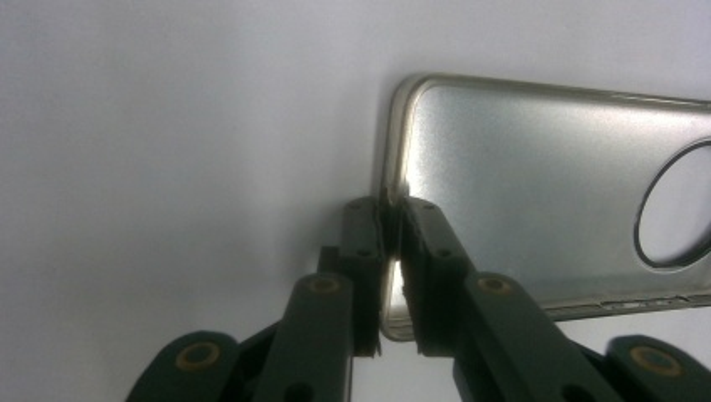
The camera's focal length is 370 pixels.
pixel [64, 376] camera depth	9.8 centimetres
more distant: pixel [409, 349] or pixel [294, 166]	pixel [409, 349]
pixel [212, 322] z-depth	10.5 centimetres
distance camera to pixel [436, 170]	9.2 centimetres
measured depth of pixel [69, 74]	7.6 centimetres
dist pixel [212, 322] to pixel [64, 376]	4.0 centimetres
